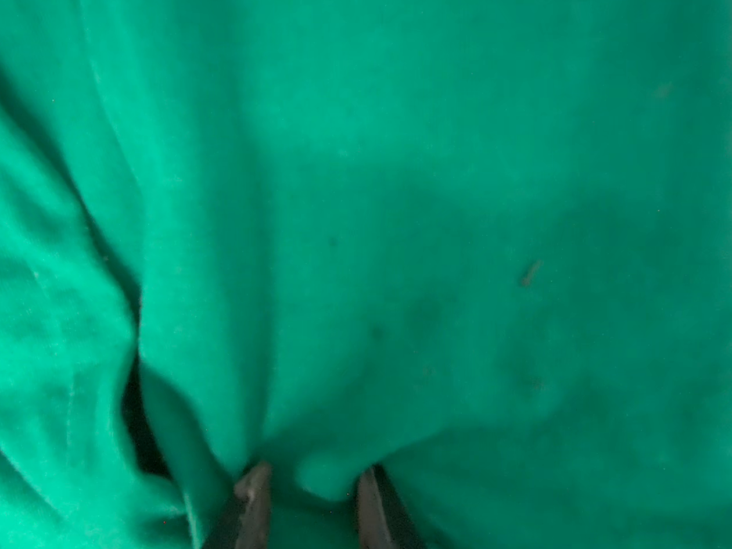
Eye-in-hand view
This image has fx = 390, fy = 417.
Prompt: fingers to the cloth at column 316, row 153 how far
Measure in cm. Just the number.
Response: 7.4

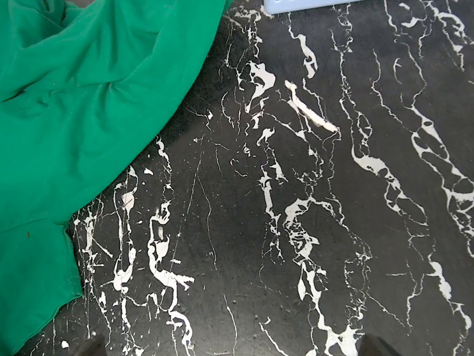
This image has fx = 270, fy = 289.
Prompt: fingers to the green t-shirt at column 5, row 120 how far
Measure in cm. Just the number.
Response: 35.5

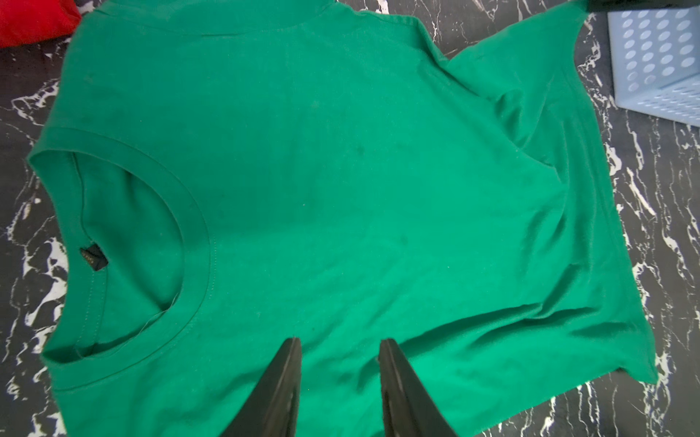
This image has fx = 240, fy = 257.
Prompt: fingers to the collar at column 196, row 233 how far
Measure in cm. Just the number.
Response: 16.5

